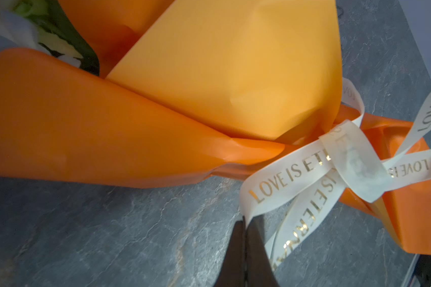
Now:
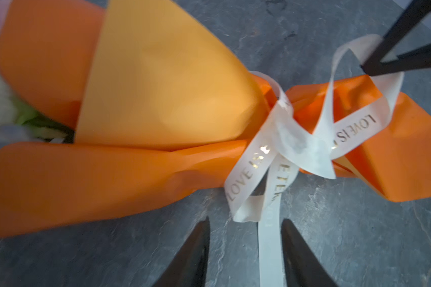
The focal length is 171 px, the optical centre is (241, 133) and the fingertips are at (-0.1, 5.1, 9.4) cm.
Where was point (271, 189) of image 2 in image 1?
[304, 202]
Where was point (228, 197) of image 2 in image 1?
[250, 194]
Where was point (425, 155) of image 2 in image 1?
[430, 214]
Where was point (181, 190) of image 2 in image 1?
[209, 174]
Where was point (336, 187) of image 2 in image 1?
[334, 210]
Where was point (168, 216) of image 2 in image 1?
[176, 193]
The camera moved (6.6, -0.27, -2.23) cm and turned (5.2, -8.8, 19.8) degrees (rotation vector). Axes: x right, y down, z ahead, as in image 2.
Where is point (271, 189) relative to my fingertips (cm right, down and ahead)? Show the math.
Same point in image 1: (304, 202)
Lens distortion: small
Without the rotation = (304, 202) rotated by (-5.2, 8.8, -19.8) degrees = (364, 193)
Shift in x = 364 - 271 = 93 px
Pixels from centre = 364 - 241 = 123 px
Depth = (focal length * move right - pixels from centre * move ahead) / shift = (171 * 6.6 - 123 * (-2.23)) / 93 = (1128.6 - (-274.29)) / 93 = 1402.89 / 93 = 15.1 cm
Right of the camera ~ 2.6 cm
Down from the camera ~ 4.6 cm
Offset = (right, down, depth) - fingertips = (2.6, 4.6, 15.1) - (-0.1, 5.1, 9.4) = (2.7, -0.5, 5.7) cm
Would the fingertips close on that exact spot? no
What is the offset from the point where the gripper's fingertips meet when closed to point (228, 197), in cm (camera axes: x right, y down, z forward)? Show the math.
Same point in image 1: (250, 194)
Lens distortion: small
Without the rotation = (250, 194) rotated by (-5.2, 8.8, -19.8) degrees = (302, 202)
Shift in x = 302 - 228 = 74 px
Pixels from centre = 302 - 241 = 61 px
Depth = (focal length * move right - pixels from centre * move ahead) / shift = (171 * 6.6 - 61 * (-2.23)) / 74 = (1128.6 - (-136.03)) / 74 = 1264.63 / 74 = 17.1 cm
Right of the camera ~ -1.3 cm
Down from the camera ~ 6.0 cm
Offset = (right, down, depth) - fingertips = (-1.3, 6.0, 17.1) - (-0.1, 5.1, 9.4) = (-1.2, 0.9, 7.7) cm
Would the fingertips close on that exact spot? no
